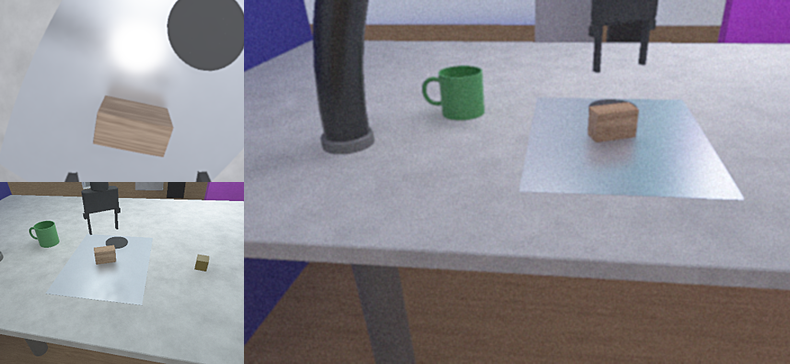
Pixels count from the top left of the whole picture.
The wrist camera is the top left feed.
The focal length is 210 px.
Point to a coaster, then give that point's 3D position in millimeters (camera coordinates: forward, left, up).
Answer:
(207, 29), at (219, -95, 72)

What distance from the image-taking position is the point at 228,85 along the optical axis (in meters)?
0.241

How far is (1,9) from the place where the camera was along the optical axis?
9.19 inches

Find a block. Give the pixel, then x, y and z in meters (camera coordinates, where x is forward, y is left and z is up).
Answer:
(132,126), at (0.208, -0.011, -0.035)

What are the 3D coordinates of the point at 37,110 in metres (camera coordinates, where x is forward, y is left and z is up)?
(0.272, 0.116, -0.025)

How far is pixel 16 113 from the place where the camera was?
27.6 cm

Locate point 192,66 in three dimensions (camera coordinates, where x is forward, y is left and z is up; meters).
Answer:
(0.234, -0.081, 0.029)

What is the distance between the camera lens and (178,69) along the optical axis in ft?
0.789

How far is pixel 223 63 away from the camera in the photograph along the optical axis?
229 millimetres

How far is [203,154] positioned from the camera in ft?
0.895

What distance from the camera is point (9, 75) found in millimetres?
260

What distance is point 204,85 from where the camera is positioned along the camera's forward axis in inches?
9.58
